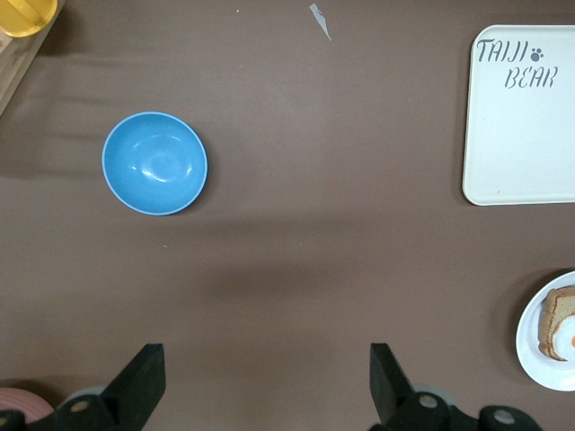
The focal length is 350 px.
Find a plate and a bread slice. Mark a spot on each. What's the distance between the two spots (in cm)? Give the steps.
Plate: at (519, 136), depth ≈ 53.5 cm
Bread slice: at (560, 301), depth ≈ 54.8 cm
Difference in the image plane ≈ 26.8 cm
Depth difference = 54.8 - 53.5 = 1.3 cm
Distance = √(difference in the image plane² + depth difference²) = √(26.8² + 1.3²) = 26.8 cm
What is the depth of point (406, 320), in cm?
58.1
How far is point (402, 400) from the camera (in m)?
0.11
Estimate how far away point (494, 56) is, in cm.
50.9
